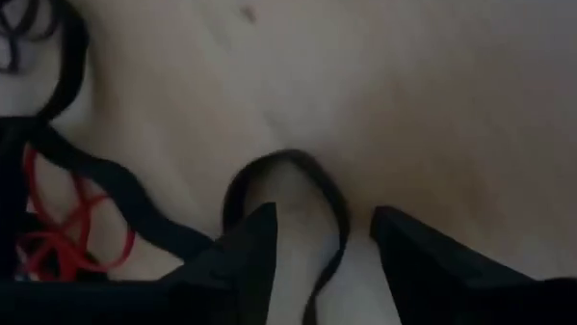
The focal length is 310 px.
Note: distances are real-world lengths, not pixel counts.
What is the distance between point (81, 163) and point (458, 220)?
5.43 inches

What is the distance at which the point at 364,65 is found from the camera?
94 millimetres

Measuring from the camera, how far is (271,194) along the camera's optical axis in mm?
110

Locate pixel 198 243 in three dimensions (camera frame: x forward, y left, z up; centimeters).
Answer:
(11.8, 3.4, -3.1)

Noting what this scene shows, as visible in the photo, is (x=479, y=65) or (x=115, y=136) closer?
(x=479, y=65)

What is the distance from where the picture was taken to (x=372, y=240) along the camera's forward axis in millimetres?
102

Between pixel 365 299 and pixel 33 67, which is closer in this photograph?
pixel 365 299

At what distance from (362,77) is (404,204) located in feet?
0.136

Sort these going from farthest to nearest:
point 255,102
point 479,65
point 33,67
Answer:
point 33,67, point 255,102, point 479,65

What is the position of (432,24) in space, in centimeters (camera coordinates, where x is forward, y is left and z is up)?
(8.7, -4.1, 3.9)

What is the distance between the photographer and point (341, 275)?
0.351 ft

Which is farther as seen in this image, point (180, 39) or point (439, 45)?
point (180, 39)

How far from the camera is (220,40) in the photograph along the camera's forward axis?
0.105 m

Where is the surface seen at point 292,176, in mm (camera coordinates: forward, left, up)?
(107, -1, -5)

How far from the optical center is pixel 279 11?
0.098 metres

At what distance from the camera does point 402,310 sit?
0.082m

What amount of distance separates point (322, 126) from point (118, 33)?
0.084 metres

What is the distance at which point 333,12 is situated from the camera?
9.4 centimetres

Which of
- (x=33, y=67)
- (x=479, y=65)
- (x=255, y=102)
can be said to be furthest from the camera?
(x=33, y=67)

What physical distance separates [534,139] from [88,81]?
0.154m

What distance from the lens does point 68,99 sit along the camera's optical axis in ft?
0.413

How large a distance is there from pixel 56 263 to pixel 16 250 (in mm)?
16
